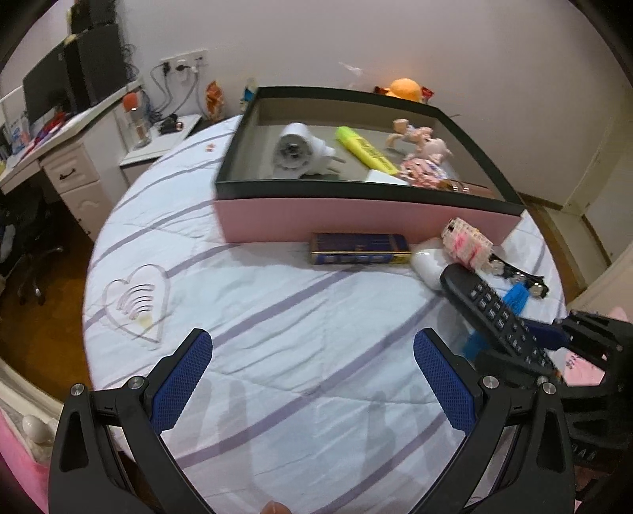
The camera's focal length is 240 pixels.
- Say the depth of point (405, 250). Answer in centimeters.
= 18.1
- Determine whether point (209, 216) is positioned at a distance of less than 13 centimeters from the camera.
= no
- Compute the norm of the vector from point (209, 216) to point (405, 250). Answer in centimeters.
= 16.8
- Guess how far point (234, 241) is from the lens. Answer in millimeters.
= 187
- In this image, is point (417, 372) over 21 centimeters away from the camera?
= no
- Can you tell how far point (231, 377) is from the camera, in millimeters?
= 129
